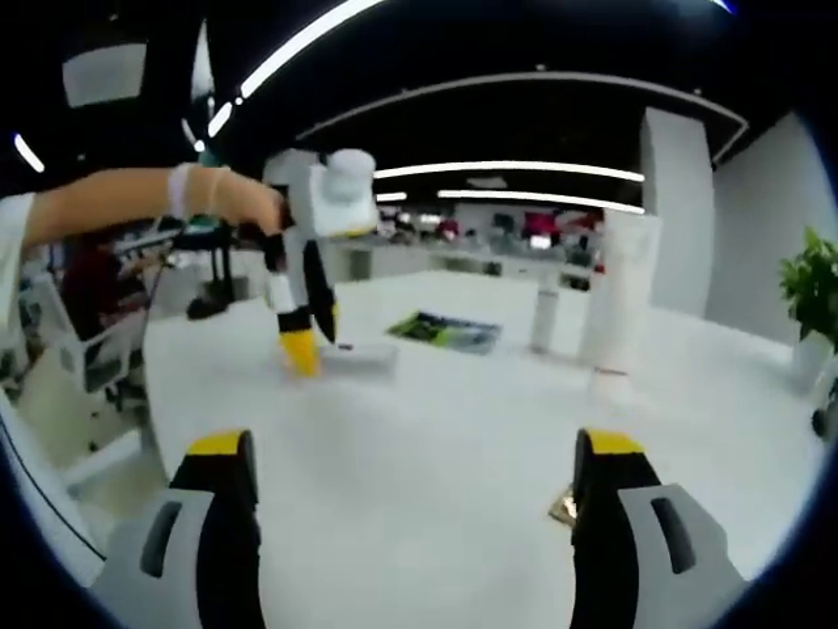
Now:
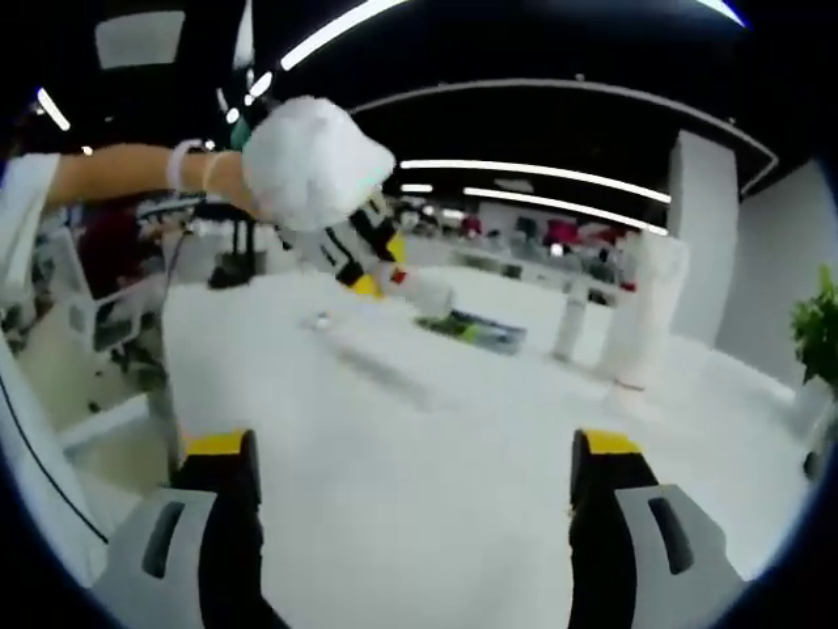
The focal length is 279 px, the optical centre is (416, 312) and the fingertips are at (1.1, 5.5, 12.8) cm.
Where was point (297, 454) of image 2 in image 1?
[288, 468]
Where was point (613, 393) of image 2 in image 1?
[593, 381]
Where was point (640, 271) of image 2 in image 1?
[608, 253]
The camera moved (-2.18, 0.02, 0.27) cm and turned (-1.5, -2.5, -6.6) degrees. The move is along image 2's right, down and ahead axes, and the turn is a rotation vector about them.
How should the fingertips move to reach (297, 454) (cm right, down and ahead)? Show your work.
Match in image 1: (288, 468)
Lens distortion: too large to triangulate
Depth by eye ≈ 14.6 cm
Right of the camera ≈ -7.4 cm
Down from the camera ≈ 8.8 cm
Offset = (right, down, depth) - fingertips = (-7.4, 8.8, 14.6) - (1.1, 5.5, 12.8) = (-8.5, 3.3, 1.8) cm
Would closing now pinch that exact spot? no
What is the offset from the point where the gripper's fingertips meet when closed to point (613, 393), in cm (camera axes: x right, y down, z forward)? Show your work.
Match in image 1: (593, 381)
Lens distortion: too large to triangulate
Depth by eye ≈ 22.6 cm
Right of the camera ≈ 20.4 cm
Down from the camera ≈ 8.4 cm
Offset = (right, down, depth) - fingertips = (20.4, 8.4, 22.6) - (1.1, 5.5, 12.8) = (19.3, 2.9, 9.8) cm
Would closing now pinch that exact spot? no
